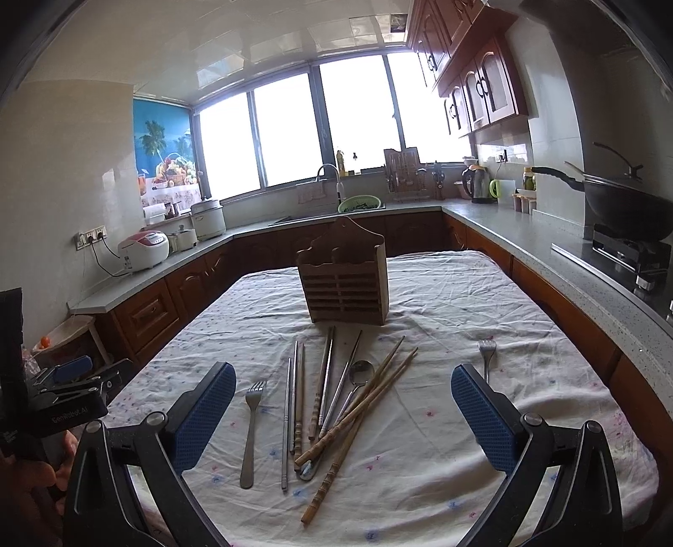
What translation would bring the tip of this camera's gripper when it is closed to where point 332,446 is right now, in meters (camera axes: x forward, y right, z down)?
(0.110, -0.012, 0.130)

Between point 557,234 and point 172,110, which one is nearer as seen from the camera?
point 557,234

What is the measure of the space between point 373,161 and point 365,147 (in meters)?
0.143

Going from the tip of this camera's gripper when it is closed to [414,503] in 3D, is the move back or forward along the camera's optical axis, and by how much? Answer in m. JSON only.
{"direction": "forward", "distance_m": 0.031}

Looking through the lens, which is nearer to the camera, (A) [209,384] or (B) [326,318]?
(A) [209,384]

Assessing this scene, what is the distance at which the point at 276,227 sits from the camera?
5.427ft

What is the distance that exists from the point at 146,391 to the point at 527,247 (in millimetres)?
908

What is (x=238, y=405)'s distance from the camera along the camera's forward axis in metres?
0.309

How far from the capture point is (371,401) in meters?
0.287

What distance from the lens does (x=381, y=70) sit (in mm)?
1704

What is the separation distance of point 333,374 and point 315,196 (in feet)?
6.386

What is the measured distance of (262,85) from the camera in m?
1.840

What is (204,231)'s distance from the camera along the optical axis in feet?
5.753

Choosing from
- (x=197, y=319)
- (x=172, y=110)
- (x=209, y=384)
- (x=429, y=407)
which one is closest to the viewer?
(x=209, y=384)

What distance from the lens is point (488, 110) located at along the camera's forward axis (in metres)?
0.934

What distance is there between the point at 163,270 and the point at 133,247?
0.978ft

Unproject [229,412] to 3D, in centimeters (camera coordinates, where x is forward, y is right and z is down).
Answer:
(29.7, -15.2, 16.6)

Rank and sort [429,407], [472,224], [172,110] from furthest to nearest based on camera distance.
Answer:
[172,110] > [472,224] > [429,407]

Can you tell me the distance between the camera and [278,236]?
167.5 cm

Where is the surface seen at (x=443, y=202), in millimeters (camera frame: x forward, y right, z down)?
(1602, 688, -590)

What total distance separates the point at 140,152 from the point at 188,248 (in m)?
1.046

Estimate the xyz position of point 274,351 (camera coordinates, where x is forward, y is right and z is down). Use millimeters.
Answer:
(422, -114, 106)

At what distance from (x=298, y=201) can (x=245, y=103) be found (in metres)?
1.250

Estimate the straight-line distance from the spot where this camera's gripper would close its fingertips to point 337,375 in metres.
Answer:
0.234

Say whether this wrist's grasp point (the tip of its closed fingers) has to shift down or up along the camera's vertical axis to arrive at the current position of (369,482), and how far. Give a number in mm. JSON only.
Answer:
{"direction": "down", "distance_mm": 143}

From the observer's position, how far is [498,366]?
0.964 feet

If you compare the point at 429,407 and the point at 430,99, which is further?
the point at 430,99
